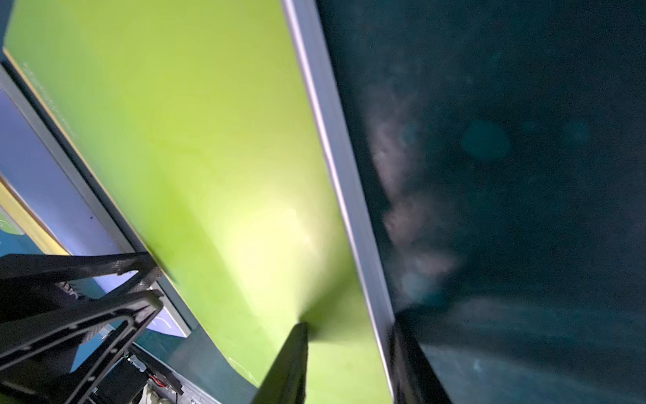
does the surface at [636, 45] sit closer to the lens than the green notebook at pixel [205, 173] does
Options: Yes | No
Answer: Yes
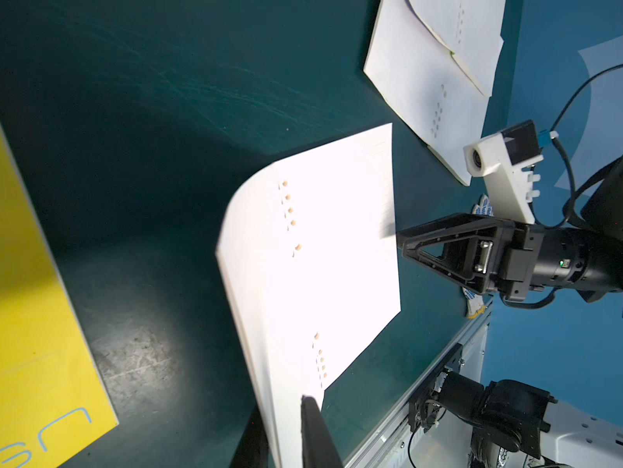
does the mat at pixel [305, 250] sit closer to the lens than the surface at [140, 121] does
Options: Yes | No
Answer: No
